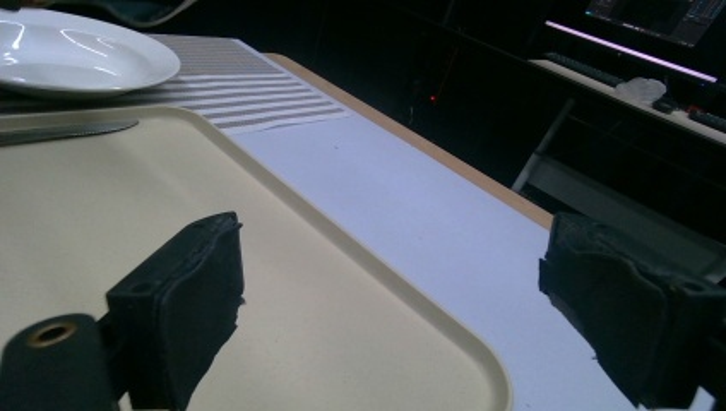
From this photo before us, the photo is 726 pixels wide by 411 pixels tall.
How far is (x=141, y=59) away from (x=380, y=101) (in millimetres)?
1646

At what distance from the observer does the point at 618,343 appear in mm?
71

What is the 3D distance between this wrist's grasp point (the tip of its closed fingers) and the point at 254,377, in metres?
0.125

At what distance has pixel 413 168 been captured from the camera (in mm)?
442

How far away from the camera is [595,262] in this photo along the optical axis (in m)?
0.077

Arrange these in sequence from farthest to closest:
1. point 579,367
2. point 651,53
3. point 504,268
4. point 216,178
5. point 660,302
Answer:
point 651,53, point 504,268, point 216,178, point 579,367, point 660,302

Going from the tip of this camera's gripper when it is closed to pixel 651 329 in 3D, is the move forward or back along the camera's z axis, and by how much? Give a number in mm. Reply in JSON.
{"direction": "back", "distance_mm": 48}

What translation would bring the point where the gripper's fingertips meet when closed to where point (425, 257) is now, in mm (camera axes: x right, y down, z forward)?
(44, 37, 198)

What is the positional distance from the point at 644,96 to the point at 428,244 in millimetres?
1124

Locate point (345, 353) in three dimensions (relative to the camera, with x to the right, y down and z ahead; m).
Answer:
(-0.010, 0.085, 0.212)

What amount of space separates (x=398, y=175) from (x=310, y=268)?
190mm

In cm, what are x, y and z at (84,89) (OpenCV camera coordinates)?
(-22.7, -9.4, 30.2)

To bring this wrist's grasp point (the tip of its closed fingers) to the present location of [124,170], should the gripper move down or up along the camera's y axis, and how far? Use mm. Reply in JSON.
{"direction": "up", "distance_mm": 33}

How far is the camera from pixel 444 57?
1.949 m

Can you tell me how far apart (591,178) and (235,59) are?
1.551m

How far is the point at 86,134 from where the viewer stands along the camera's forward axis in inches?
11.76

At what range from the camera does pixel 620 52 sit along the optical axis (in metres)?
1.371

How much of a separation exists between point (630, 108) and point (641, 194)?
0.656 metres

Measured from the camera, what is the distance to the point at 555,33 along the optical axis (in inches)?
57.76

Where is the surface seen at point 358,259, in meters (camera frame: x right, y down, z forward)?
(-0.003, 0.040, 0.275)

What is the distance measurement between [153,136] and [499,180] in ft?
5.557

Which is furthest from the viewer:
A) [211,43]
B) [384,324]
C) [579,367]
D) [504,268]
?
[211,43]

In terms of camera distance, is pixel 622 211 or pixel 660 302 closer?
pixel 660 302

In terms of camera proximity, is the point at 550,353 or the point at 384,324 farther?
the point at 550,353

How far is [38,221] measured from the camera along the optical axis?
0.220 metres

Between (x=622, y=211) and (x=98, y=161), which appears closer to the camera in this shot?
(x=98, y=161)

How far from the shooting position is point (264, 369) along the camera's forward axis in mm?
190
